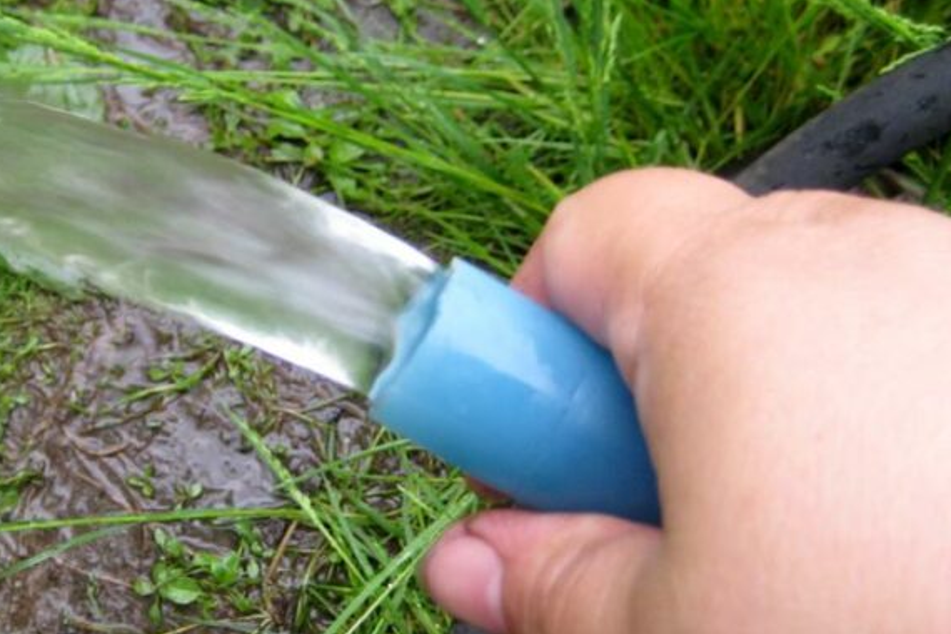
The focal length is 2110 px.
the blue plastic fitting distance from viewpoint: 16.8 inches
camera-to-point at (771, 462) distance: 15.4 inches
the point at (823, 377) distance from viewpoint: 15.5 inches
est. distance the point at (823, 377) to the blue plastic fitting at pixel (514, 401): 2.5 inches
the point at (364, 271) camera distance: 18.3 inches
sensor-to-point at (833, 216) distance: 16.5 inches
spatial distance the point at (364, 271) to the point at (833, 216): 4.1 inches
